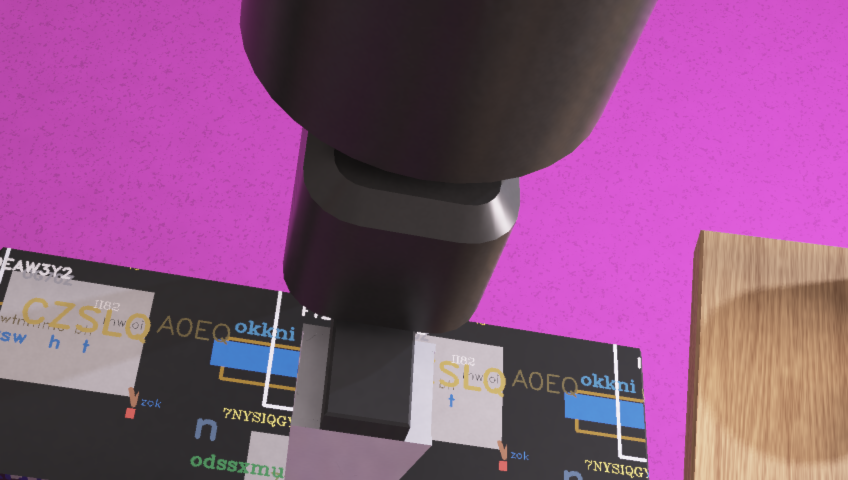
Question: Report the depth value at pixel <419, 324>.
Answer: 204 mm.

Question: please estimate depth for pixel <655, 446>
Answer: 1449 mm.

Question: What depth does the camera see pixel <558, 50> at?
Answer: 164 mm.

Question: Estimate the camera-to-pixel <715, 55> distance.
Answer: 1823 mm.

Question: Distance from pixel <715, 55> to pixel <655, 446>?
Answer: 679 mm.

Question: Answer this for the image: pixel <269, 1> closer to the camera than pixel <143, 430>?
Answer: Yes.

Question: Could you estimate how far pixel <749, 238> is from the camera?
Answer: 733 mm.

